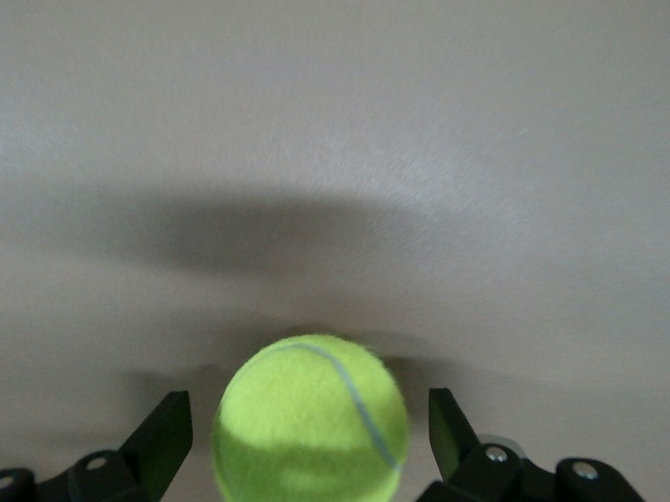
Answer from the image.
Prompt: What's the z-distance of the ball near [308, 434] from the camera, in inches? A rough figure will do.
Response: 5

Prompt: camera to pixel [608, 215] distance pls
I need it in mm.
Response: 168

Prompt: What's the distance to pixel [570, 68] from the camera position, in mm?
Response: 161

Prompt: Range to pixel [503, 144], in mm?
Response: 164

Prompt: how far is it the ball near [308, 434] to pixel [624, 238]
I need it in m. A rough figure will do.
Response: 0.15

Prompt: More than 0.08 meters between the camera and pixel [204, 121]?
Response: Yes

